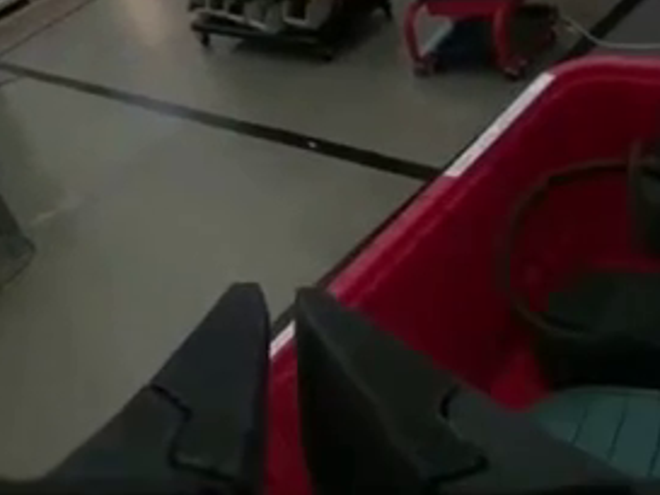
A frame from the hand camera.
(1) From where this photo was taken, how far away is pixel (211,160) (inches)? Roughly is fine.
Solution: 118
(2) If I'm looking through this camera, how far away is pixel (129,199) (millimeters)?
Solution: 2942
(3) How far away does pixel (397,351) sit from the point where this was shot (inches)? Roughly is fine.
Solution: 3
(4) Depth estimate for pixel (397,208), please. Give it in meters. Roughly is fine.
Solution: 2.49
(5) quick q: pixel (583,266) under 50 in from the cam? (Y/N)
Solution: Y
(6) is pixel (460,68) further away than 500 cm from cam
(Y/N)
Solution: N
